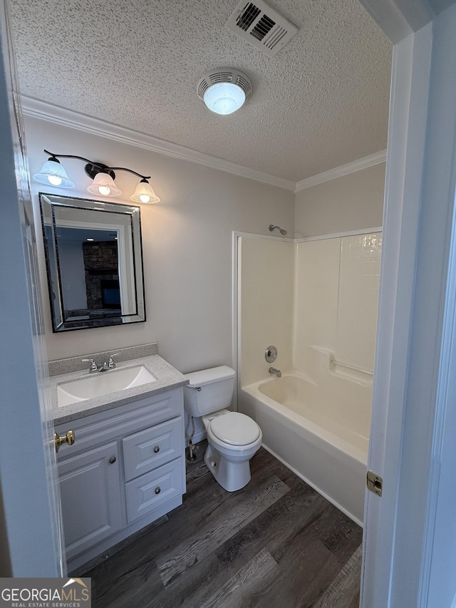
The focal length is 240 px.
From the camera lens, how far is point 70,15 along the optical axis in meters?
0.89

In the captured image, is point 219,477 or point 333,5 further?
point 219,477

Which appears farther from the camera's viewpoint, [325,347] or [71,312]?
[325,347]

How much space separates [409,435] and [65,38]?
1817 millimetres

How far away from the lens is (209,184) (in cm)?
204

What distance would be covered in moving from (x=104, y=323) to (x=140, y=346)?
0.30 m

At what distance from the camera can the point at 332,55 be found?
1.06 m

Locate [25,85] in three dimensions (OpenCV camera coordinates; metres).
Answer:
(-1.02, -1.10, 1.23)

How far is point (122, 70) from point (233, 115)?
2.01 feet

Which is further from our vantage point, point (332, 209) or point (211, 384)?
point (332, 209)

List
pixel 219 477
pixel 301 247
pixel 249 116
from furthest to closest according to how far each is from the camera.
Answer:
pixel 301 247
pixel 219 477
pixel 249 116

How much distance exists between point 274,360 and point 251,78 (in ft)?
7.35

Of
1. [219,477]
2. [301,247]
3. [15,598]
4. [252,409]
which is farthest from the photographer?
[301,247]

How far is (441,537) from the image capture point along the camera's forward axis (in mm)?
689

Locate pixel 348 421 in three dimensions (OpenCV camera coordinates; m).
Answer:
(1.11, 1.08, 2.25)

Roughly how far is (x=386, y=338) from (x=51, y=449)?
34.6 inches

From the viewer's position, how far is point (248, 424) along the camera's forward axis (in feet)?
5.92

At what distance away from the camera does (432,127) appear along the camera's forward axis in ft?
1.70

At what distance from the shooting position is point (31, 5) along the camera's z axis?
86 centimetres

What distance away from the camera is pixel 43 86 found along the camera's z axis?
1.24 m

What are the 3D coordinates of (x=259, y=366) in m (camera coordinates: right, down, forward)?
(0.32, 0.63, 2.47)

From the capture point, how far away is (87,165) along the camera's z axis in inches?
60.4

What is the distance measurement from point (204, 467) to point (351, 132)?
2647mm
